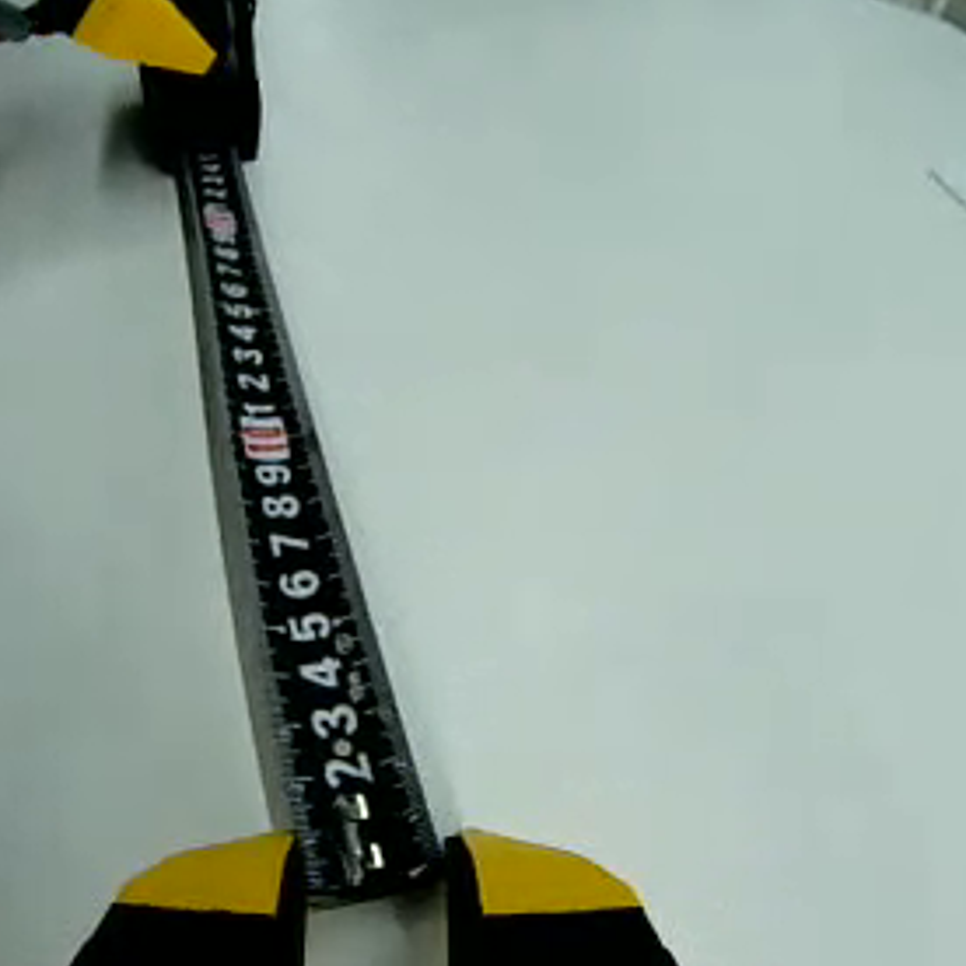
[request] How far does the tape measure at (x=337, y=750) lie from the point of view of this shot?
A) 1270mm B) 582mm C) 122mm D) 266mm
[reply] C
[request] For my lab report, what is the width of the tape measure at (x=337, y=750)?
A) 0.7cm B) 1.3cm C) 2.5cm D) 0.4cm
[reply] C
